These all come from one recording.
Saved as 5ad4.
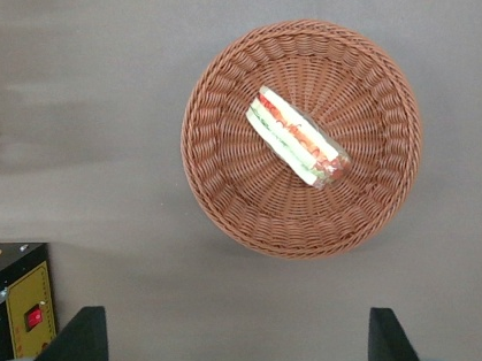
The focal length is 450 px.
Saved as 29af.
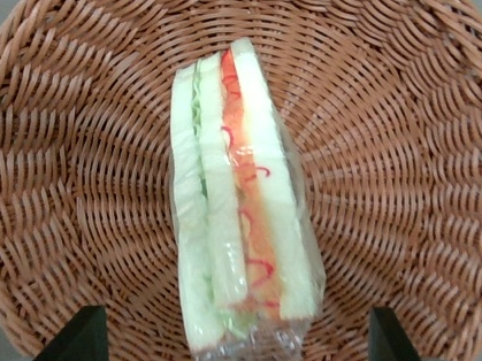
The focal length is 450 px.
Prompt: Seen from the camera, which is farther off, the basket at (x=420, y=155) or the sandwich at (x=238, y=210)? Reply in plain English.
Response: the basket

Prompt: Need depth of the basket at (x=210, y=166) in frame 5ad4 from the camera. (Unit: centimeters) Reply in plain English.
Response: It's 58.5 centimetres away.

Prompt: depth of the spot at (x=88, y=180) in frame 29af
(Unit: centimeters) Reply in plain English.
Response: About 27.5 centimetres.

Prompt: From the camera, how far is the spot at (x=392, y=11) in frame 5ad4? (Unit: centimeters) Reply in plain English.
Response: About 55.0 centimetres.

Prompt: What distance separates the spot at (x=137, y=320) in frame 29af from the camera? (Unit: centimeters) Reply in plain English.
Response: The depth is 28.6 centimetres.

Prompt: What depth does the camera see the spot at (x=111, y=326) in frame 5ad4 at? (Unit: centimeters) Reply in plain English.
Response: It's roughly 67.7 centimetres from the lens.

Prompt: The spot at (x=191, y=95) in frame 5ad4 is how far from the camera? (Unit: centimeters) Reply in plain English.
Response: The camera is 54.2 centimetres from the spot at (x=191, y=95) in frame 5ad4.

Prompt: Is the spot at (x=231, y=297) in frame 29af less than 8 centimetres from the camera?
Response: No.

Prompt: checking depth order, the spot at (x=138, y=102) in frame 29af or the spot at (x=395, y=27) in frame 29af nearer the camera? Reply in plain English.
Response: The spot at (x=395, y=27) in frame 29af is closer to the camera.

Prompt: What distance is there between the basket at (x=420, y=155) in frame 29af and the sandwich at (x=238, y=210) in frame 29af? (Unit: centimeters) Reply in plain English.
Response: They're about 13.6 centimetres apart.

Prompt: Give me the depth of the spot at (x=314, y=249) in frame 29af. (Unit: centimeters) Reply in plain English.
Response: That's 18.4 centimetres.

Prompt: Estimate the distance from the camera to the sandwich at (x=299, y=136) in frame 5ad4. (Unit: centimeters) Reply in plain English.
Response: Roughly 49.3 centimetres.

